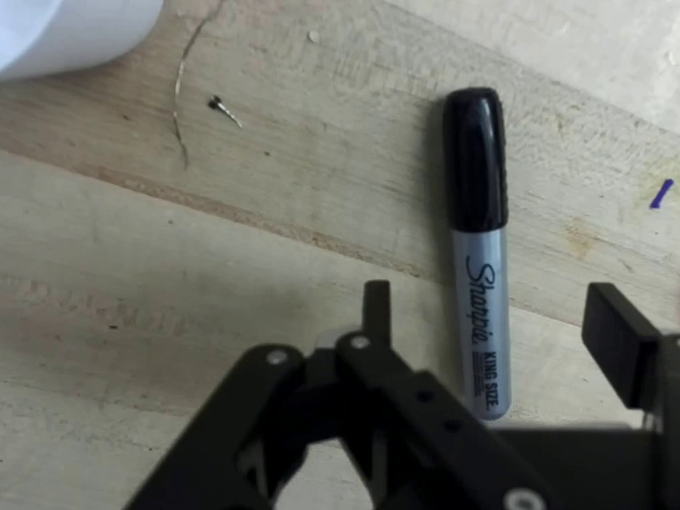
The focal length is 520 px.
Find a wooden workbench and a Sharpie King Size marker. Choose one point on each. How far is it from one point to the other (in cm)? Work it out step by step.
Wooden workbench: pixel (115, 396), depth ~ 21.6 cm
Sharpie King Size marker: pixel (480, 297), depth ~ 21.0 cm
Offset across the image ~ 15.6 cm
Depth offset = 21.6 - 21.0 = 0.6 cm
Distance = sqrt(offset across the image**2 + depth offset**2) = sqrt(15.6**2 + 0.6**2) = 15.6 cm
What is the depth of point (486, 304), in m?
0.212
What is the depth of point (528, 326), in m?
0.237
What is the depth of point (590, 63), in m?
0.199
